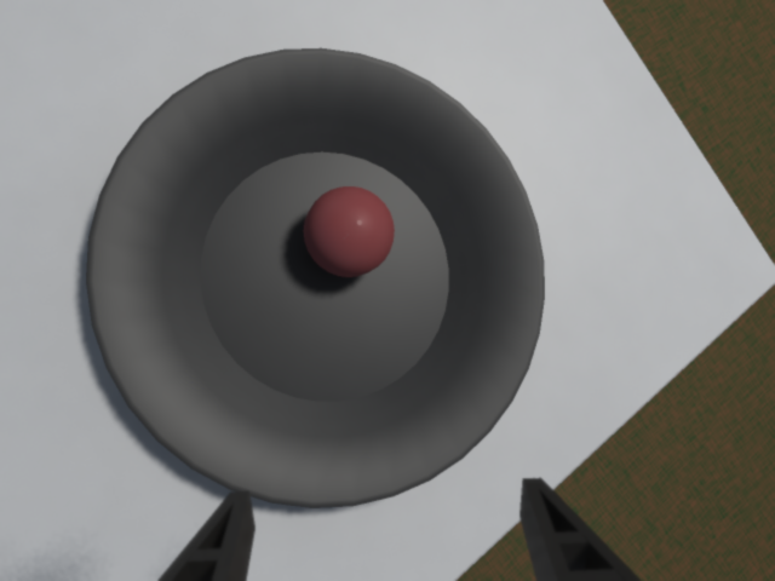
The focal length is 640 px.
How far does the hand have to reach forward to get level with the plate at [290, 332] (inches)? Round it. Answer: 7 inches.
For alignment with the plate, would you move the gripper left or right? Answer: Left.
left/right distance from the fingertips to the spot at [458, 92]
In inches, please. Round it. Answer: Right: 2 inches.
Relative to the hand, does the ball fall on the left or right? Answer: Left.
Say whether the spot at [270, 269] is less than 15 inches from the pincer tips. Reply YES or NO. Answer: YES.
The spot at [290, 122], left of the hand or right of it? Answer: Left.
